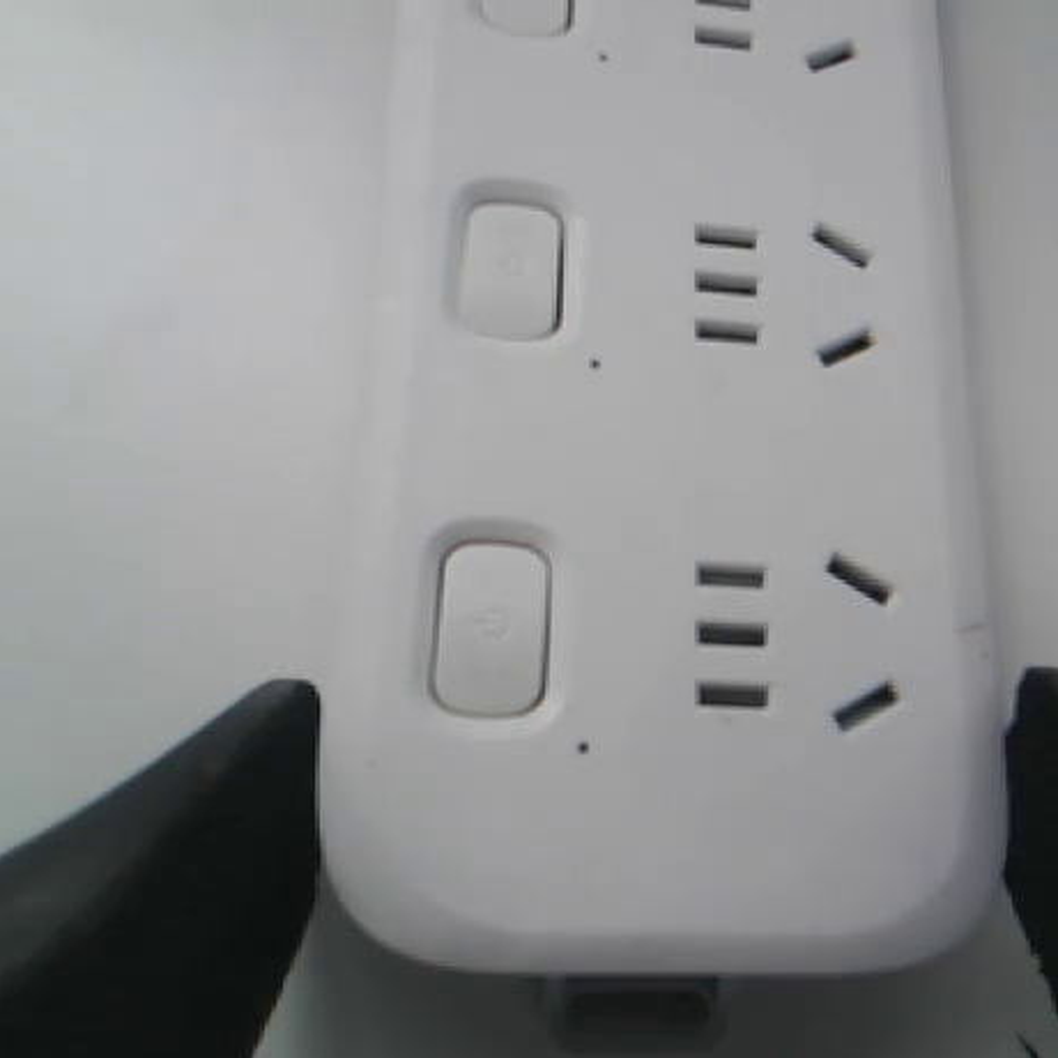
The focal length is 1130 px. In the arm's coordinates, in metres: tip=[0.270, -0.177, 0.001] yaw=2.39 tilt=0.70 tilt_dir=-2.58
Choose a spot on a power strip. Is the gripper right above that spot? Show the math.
Power strip: at (684, 458)
Where the gripper would land: (669, 802)
Offset right in the image ~ 0.000 m
Offset up in the image ~ 0.037 m
Image right, in the arm's axes = (cos(yaw), sin(yaw)) = (cos(2.39), sin(2.39)) = (-0.731, 0.683)
Image up, in the arm's axes = (-sin(yaw), cos(yaw)) = (-0.683, -0.731)
Move = offset right * image right + offset up * image up = 0.000 * (-0.731, 0.683) + 0.037 * (-0.683, -0.731) = (-0.025, -0.027) m
Goal = tip + move = (0.270, -0.177) + (-0.025, -0.027) = (0.245, -0.204) m
Distance to move = sqrt((-0.025)**2 + (-0.027)**2) = 0.037 m
Lined up (within 0.02 m)? 0.037 >= 0.02, so no
